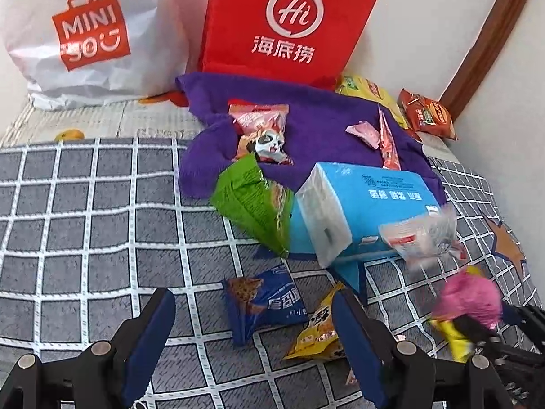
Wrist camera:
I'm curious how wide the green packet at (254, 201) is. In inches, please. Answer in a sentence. The breadth of the green packet at (254, 201) is about 2.1 in.
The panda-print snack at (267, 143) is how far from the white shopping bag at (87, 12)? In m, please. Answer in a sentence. The real-world distance between the white shopping bag at (87, 12) and the panda-print snack at (267, 143) is approximately 0.273 m.
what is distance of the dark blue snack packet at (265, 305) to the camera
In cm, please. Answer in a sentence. The dark blue snack packet at (265, 305) has a depth from the camera of 20.1 cm.
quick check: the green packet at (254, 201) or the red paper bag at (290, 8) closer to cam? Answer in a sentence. Between the green packet at (254, 201) and the red paper bag at (290, 8), the lens is nearest to the green packet.
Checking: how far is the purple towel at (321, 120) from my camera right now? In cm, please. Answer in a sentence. The z-distance from the camera to the purple towel at (321, 120) is 41.4 cm.
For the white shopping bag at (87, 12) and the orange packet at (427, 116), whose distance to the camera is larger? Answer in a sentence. Depth comparison of the white shopping bag at (87, 12) and the orange packet at (427, 116): the farther is the orange packet.
